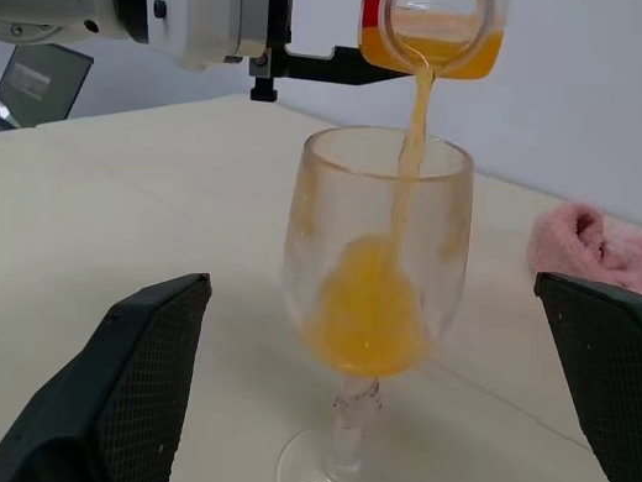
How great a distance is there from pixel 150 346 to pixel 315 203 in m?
0.105

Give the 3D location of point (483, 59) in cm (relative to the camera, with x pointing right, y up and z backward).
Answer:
(6.0, 6.7, -17.9)

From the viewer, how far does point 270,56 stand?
21.4 centimetres

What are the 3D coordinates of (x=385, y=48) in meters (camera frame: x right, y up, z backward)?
(0.024, 0.070, -0.177)

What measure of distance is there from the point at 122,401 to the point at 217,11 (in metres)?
0.133

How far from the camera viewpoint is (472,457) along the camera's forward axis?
26.6 centimetres

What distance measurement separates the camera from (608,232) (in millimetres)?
397

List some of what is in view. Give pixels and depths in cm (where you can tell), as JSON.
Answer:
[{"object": "wine glass", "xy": [374, 267]}, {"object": "tilted bottle", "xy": [436, 14], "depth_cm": 17.3}]

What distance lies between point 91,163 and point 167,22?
465 mm

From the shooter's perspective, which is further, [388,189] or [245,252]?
[245,252]

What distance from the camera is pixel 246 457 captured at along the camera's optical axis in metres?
0.251

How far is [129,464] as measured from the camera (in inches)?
2.53

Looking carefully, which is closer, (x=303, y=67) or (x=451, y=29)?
(x=451, y=29)

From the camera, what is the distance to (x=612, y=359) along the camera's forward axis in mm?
77

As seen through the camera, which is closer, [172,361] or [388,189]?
[172,361]

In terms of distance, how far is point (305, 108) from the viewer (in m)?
0.838

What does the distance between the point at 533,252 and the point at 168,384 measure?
0.410 metres

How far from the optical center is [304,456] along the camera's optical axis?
0.255m
